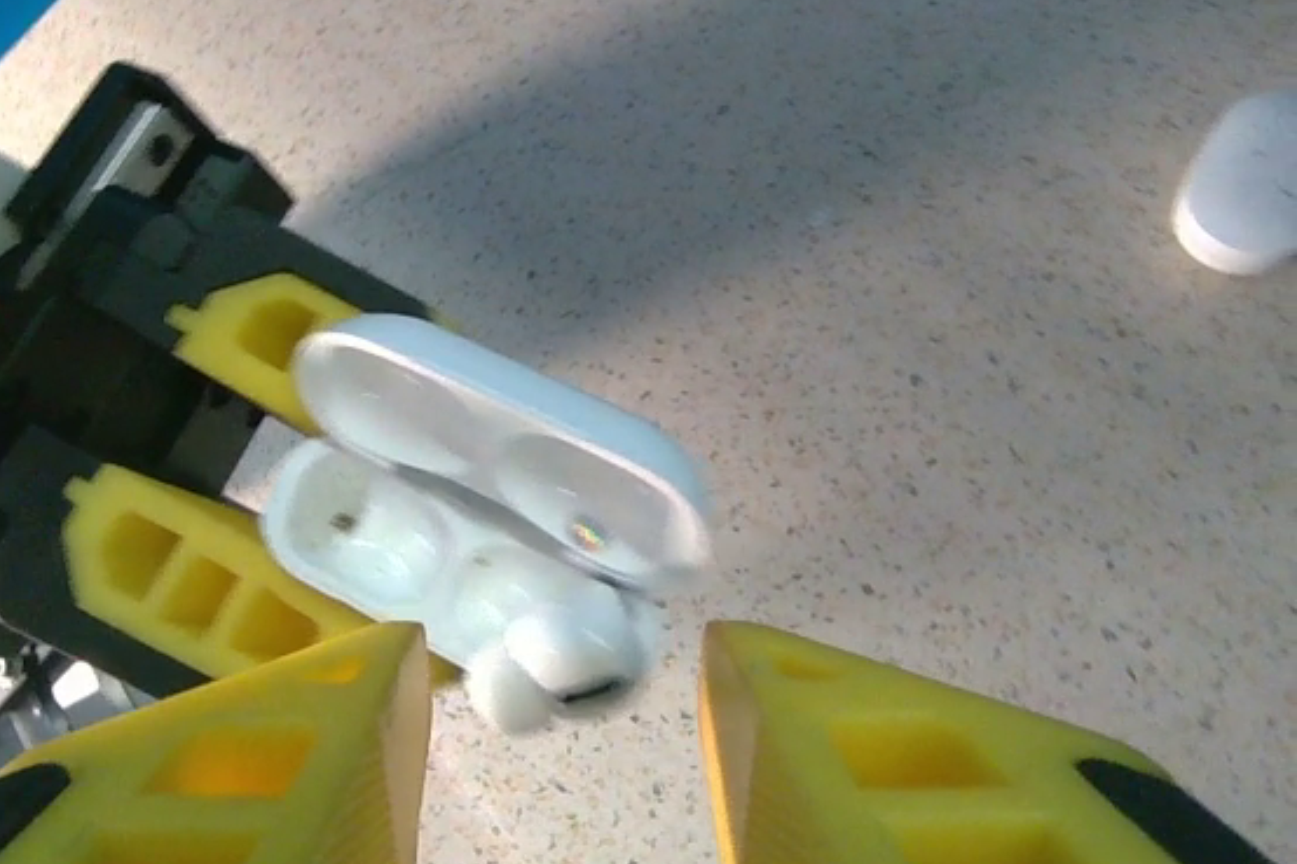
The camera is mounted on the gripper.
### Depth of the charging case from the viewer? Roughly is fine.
13 centimeters

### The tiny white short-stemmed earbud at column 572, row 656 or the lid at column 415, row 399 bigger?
the lid

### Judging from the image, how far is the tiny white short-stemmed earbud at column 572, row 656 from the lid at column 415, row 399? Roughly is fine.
4 centimeters

